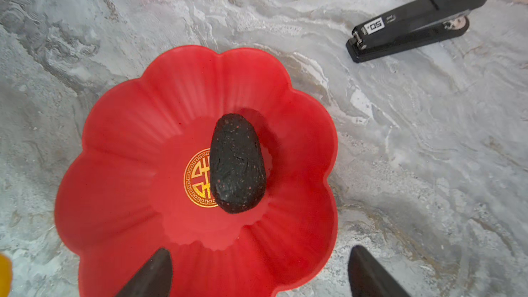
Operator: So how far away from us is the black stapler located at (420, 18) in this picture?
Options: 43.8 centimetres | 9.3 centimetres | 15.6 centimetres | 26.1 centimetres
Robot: 26.1 centimetres
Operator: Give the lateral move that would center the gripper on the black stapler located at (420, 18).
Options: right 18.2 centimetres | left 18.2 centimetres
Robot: right 18.2 centimetres
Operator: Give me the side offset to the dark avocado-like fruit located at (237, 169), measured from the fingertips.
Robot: left 1.5 centimetres
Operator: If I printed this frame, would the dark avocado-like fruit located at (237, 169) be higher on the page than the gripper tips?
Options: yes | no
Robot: yes
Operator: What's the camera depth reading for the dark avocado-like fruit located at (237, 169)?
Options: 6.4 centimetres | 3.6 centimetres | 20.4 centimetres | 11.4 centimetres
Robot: 20.4 centimetres
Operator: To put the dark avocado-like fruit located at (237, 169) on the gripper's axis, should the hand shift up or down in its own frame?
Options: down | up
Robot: down
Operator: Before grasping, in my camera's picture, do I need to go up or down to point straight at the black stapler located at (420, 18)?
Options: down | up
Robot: up
